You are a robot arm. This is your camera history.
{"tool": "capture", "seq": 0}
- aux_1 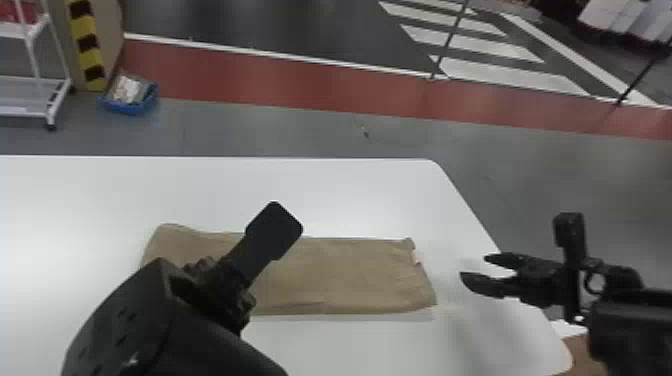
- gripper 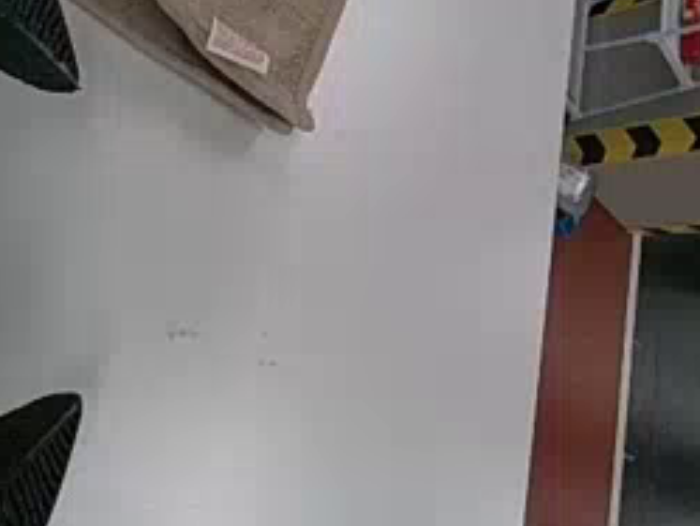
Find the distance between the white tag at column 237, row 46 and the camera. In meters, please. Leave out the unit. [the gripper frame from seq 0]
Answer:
0.240
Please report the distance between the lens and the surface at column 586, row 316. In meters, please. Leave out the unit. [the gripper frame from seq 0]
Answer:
2.516
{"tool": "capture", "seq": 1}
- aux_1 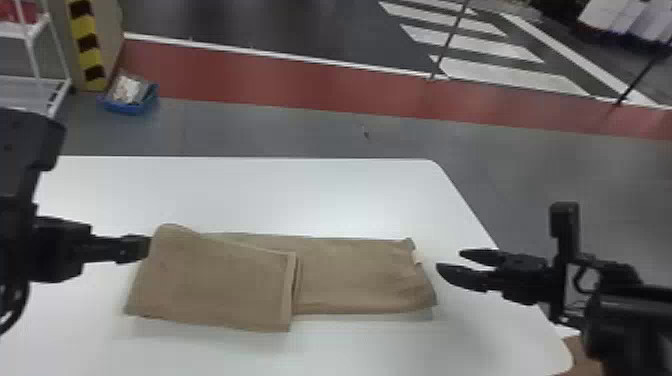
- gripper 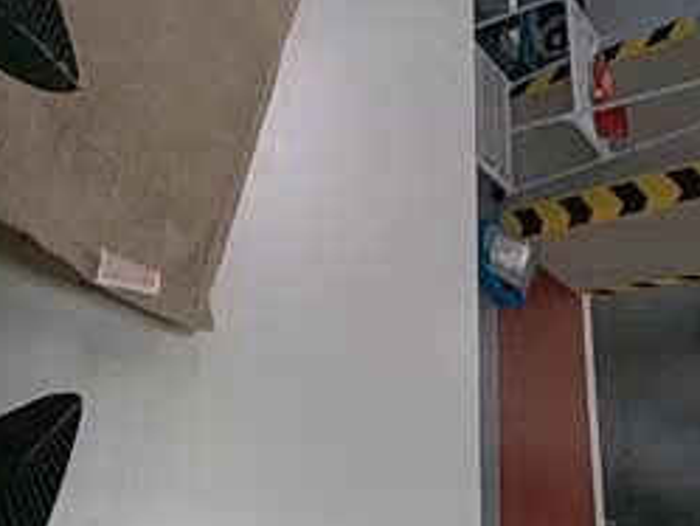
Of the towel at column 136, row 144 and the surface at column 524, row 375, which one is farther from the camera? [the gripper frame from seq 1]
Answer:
surface at column 524, row 375
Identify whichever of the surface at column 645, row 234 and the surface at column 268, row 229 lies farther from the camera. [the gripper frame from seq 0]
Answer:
surface at column 645, row 234
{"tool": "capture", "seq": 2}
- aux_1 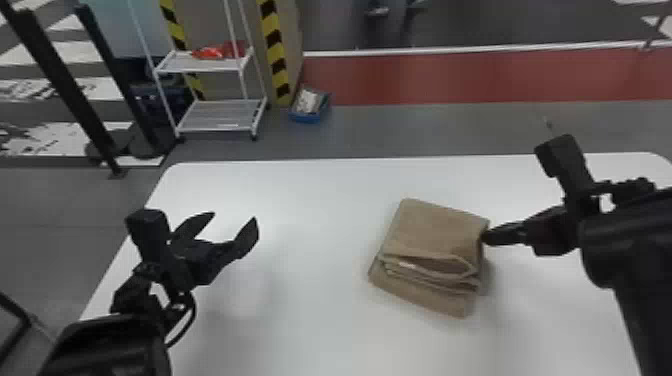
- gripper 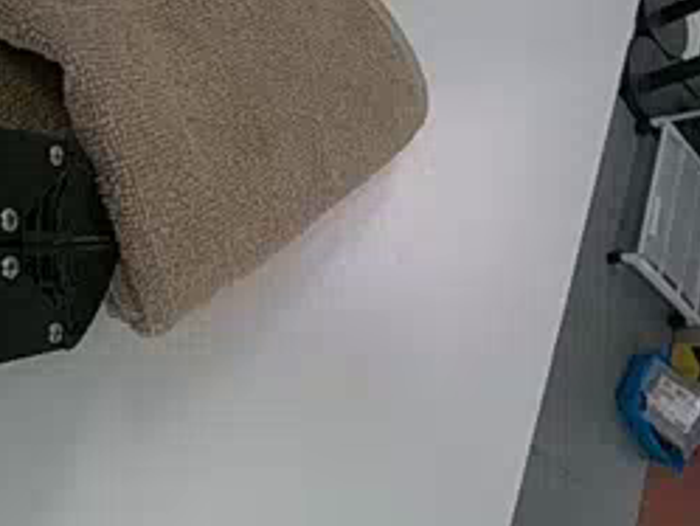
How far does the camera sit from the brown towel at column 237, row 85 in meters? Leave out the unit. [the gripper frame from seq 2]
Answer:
0.239
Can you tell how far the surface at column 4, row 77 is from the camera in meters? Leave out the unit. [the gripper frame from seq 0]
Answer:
0.206
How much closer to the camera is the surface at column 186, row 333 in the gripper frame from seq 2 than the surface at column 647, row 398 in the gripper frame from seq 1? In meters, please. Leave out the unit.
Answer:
3.261
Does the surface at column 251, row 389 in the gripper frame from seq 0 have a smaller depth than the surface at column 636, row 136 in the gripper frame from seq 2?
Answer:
Yes
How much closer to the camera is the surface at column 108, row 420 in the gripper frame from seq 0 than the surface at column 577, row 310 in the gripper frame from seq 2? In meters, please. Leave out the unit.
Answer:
1.530
